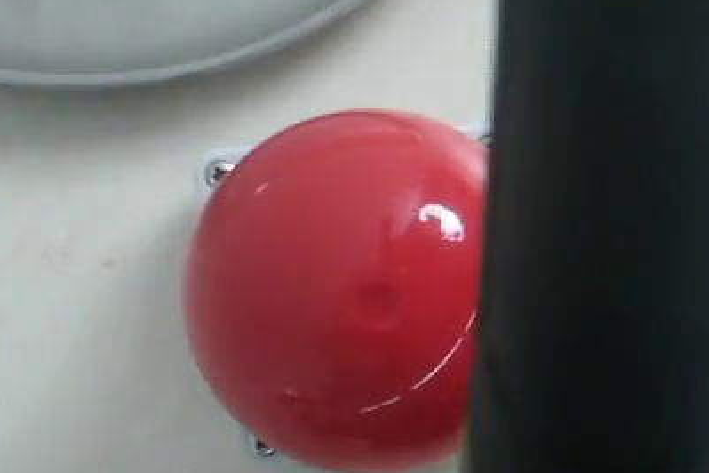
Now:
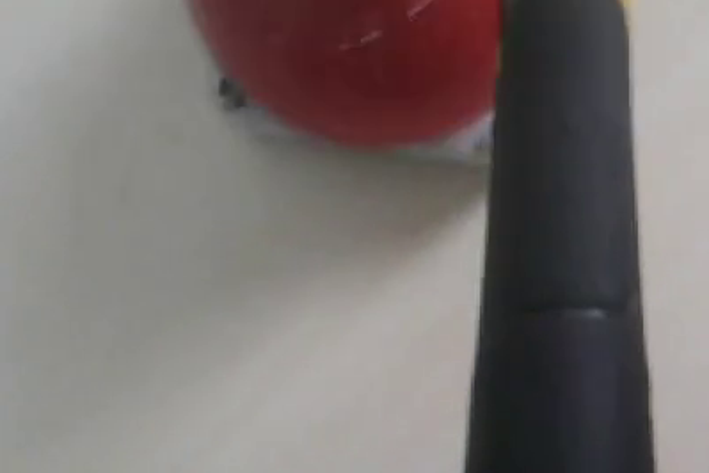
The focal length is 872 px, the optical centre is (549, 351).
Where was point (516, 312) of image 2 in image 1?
moved
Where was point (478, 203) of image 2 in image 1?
out of view
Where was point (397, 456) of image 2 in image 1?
out of view
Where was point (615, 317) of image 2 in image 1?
moved
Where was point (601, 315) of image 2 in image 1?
moved
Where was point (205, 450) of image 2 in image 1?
out of view
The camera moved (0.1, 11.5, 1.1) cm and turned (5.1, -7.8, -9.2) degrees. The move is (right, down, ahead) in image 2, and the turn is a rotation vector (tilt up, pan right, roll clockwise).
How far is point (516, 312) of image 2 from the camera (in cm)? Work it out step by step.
Match in image 1: it moved, so can't triangulate
Estimated depth ≈ 9.3 cm
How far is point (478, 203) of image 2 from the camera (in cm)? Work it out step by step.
Match in image 1: out of view, so can't triangulate
Estimated depth ≈ 26.6 cm
